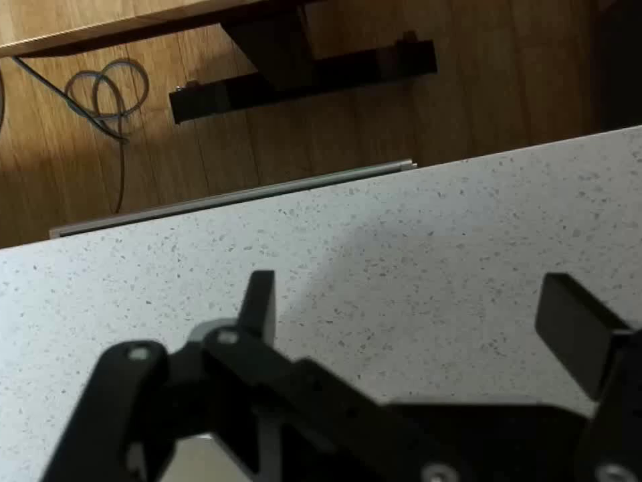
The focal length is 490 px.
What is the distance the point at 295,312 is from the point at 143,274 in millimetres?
117

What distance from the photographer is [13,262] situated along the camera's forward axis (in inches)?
14.62

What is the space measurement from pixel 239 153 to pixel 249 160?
32mm

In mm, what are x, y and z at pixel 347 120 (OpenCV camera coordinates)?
(64, -293, 1199)

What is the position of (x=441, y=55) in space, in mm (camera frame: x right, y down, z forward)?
(283, -438, 1166)

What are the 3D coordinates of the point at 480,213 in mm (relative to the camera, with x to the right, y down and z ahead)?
(111, -19, 343)

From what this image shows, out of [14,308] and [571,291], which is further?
[14,308]

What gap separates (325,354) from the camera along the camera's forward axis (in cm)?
35.9

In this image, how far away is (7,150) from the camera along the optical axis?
4.189ft

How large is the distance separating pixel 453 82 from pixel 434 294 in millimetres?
948

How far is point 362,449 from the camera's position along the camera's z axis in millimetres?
75

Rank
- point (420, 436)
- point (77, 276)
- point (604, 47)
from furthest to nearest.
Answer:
point (604, 47) > point (77, 276) > point (420, 436)

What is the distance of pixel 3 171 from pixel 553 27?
141.2cm

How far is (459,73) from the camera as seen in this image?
116.7 cm

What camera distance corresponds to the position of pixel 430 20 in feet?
3.808

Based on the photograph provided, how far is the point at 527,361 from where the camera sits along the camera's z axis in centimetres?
34.9

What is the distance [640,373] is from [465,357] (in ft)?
0.863

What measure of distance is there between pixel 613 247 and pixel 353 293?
0.593 feet

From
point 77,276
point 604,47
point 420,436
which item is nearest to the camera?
point 420,436

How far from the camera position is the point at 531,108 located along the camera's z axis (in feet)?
3.803

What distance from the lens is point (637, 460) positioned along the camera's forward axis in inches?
2.86

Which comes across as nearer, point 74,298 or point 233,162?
point 74,298
